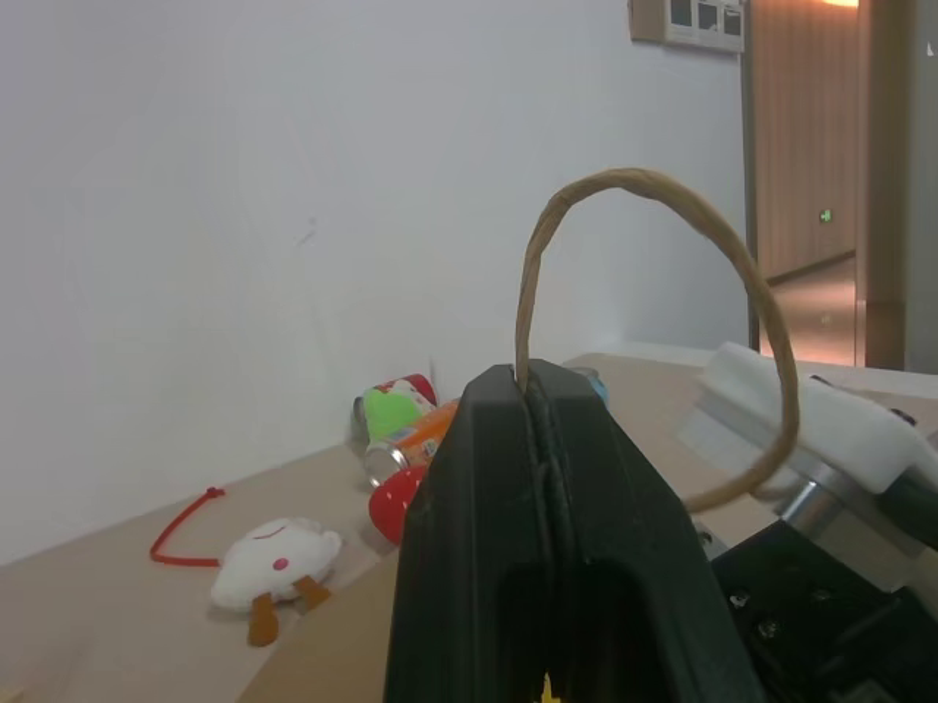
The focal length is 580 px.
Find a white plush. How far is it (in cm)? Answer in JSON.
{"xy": [287, 549], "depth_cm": 40.9}
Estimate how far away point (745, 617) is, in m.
0.145
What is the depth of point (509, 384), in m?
0.086
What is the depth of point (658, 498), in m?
0.063
